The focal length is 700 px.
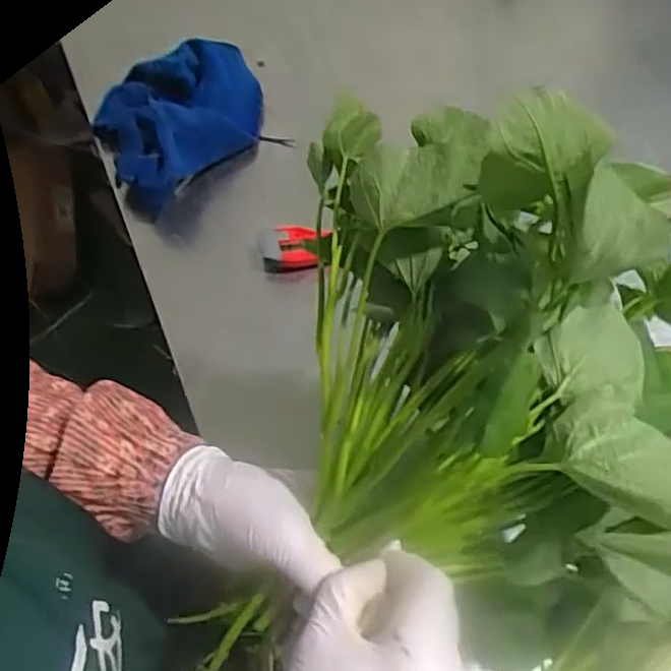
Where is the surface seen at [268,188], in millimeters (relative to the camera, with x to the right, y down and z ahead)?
(-68, -150, 713)

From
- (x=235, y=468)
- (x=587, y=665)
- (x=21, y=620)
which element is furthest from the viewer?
(x=587, y=665)

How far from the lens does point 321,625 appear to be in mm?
326

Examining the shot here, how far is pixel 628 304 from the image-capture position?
430mm

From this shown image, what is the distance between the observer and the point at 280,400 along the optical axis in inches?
22.90

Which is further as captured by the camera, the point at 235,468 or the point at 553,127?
the point at 235,468

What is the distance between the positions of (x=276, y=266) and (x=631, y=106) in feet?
2.361

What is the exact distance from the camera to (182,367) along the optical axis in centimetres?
60.7

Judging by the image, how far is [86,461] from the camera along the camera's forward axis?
1.316 ft

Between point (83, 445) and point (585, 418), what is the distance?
0.903 feet

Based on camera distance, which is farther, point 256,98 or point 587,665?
point 256,98

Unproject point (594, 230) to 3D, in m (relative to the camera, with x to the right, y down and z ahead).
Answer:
(0.095, -0.038, 0.255)

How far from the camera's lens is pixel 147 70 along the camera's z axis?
78.3 cm

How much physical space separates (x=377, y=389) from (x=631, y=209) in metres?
0.154

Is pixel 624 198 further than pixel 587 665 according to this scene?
No

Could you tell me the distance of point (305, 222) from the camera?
67.8 centimetres

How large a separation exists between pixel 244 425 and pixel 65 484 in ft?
0.677

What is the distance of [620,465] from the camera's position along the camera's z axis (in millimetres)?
311

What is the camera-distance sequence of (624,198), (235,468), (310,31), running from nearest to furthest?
1. (624,198)
2. (235,468)
3. (310,31)

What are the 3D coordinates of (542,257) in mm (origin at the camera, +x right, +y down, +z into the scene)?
(91, -34, 306)

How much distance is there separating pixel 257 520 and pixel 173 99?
0.511 meters

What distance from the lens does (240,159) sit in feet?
2.386

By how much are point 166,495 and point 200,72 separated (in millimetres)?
512
